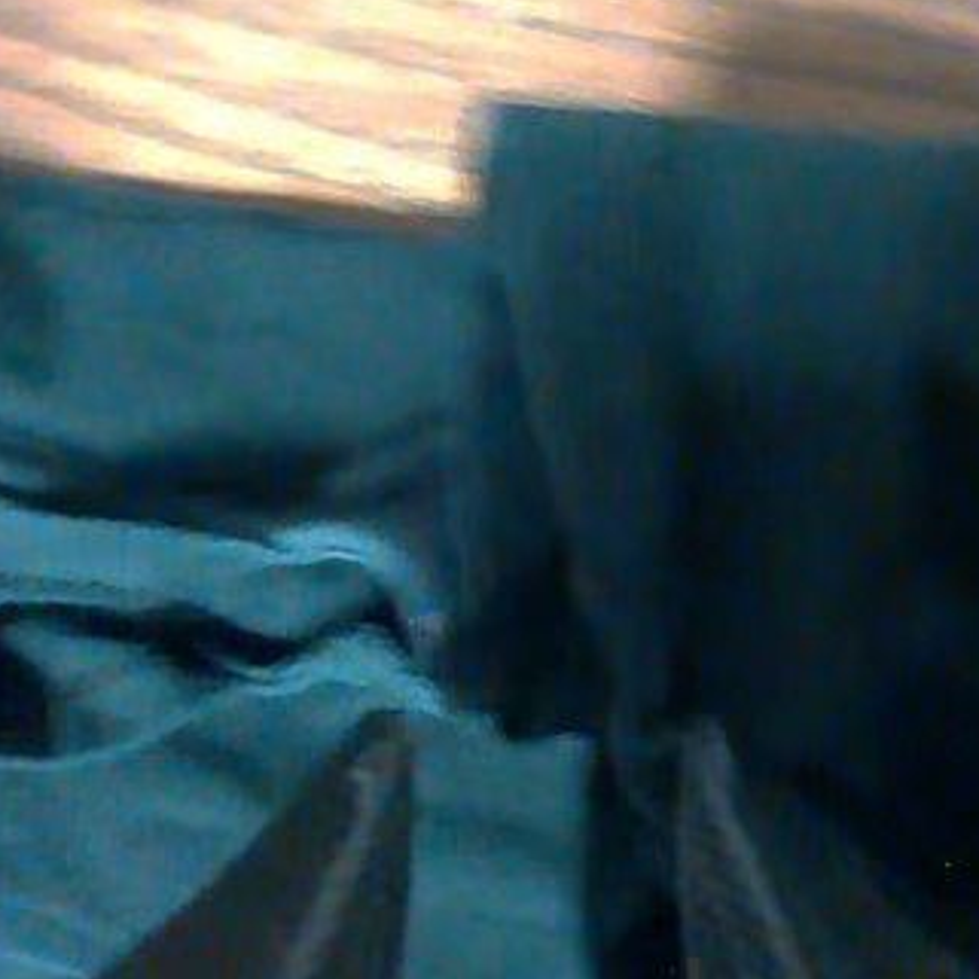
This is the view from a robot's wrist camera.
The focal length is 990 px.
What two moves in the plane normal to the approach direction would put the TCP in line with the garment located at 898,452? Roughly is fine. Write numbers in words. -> right by five centimetres and up by one centimetre
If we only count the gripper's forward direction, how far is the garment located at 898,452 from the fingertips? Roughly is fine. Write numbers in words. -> five centimetres
